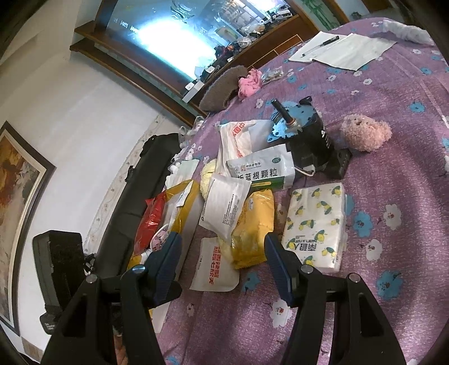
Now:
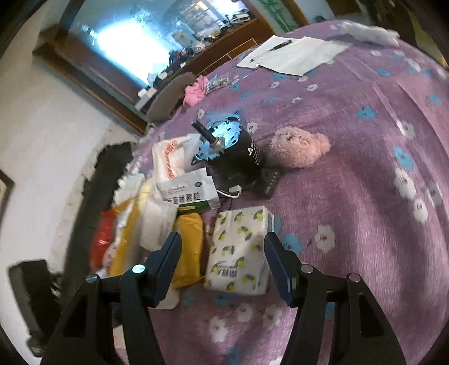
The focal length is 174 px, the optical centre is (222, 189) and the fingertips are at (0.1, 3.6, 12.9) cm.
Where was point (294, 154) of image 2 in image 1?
[365, 137]
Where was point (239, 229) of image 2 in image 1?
[318, 204]
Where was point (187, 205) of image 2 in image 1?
[262, 181]
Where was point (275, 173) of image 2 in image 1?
[346, 155]
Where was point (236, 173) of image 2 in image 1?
[309, 154]
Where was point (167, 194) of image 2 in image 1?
[239, 171]
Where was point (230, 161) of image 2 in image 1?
[306, 141]
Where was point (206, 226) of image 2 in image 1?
[277, 204]
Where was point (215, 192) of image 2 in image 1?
[292, 169]
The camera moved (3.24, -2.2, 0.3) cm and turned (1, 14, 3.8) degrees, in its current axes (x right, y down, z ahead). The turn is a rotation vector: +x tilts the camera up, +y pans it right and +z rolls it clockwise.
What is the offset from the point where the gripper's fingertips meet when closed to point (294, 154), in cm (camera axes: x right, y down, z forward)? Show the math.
In image 1: (365, 137)
Lens distortion: too large to triangulate
Depth ≈ 13.5 cm
Right of the camera ≈ 6.1 cm
Down from the camera ≈ -3.0 cm
From the fingertips = (right, down, depth) - fingertips = (6.1, -3.0, 13.5) - (0.1, 3.6, 12.9) = (6.0, -6.6, 0.6) cm
Between the fingers? no
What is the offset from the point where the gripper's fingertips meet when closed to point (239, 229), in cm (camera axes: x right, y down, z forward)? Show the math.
In image 1: (318, 204)
Lens distortion: too large to triangulate
Depth ≈ 13.7 cm
Right of the camera = (x - centre x) * depth / focal length = (239 - 222) * 13.7 / 174 = 1.3 cm
Down from the camera = (y - centre y) * depth / focal length = (229 - 189) * 13.7 / 174 = 3.1 cm
From the fingertips = (right, down, depth) - fingertips = (1.3, 3.1, 13.7) - (0.1, 3.6, 12.9) = (1.2, -0.5, 0.8) cm
Between the fingers? maybe
